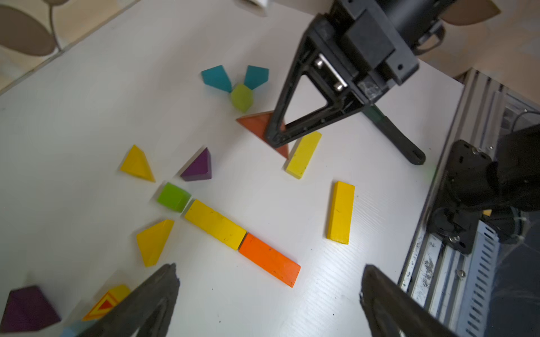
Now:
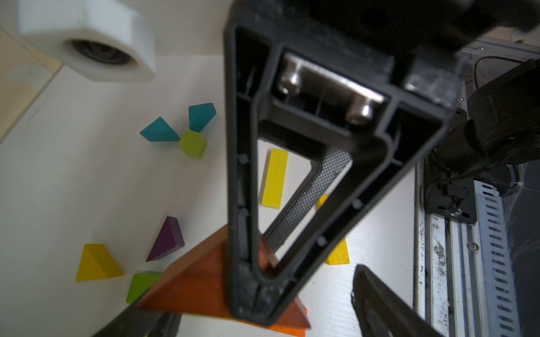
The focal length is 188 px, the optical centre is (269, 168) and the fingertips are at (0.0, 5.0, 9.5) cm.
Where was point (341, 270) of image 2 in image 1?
[338, 248]
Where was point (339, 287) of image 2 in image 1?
[332, 261]
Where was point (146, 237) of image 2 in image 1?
[183, 159]
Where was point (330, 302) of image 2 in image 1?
[321, 270]
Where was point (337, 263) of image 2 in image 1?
[337, 240]
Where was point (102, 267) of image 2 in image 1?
[143, 166]
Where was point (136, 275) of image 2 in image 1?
[169, 183]
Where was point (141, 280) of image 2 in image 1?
[171, 190]
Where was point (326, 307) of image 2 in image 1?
[316, 273]
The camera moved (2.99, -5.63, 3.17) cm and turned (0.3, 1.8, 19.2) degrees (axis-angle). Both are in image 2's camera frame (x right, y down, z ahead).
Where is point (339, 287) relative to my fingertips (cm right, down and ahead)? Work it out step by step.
Match in image 1: (332, 261)
Lens distortion: small
Without the rotation = (332, 261) rotated by (-0.3, -1.8, -19.2) degrees = (353, 236)
Parallax in y = 236 - 287 = -51 px
Pixels from centre = 236 - 168 = 68 px
Depth = (focal length * move down - pixels from centre * move ahead) / parallax = (188 * (-5.63) - 68 * 3.17) / (-51) = (-1058.44 - 215.56) / (-51) = -1274 / (-51) = 25.0 cm
Right of the camera: about 9.3 cm
Down from the camera: about 14.8 cm
Offset = (right, down, depth) - fingertips = (9.3, 14.8, 25.0) - (0.0, 5.0, 9.5) = (9.3, 9.8, 15.5) cm
Is that point where the fingertips would close? no
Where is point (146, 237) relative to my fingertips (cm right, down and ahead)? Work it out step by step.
Match in image 1: (183, 159)
Lens distortion: small, but non-square pixels can throw off triangulation
Depth by eye: about 27.8 cm
Right of the camera: about -18.2 cm
Down from the camera: about 9.6 cm
Offset = (right, down, depth) - fingertips = (-18.2, 9.6, 27.8) - (0.0, 5.0, 9.5) = (-18.2, 4.6, 18.3) cm
Is that point where the fingertips would close? no
